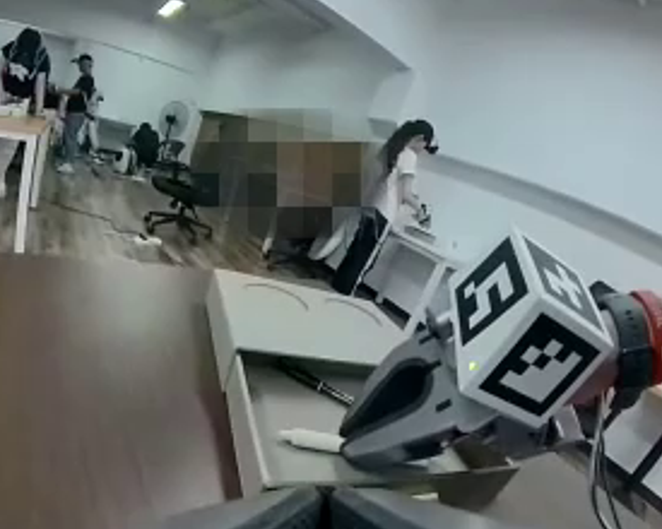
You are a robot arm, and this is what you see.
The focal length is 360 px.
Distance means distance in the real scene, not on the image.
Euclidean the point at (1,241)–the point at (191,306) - 89.6 inches
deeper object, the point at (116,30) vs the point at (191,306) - The point at (116,30)
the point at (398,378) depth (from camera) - 10.4 inches
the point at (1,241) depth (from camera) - 68.9 inches
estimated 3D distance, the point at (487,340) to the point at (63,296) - 15.4 inches
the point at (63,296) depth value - 12.8 inches
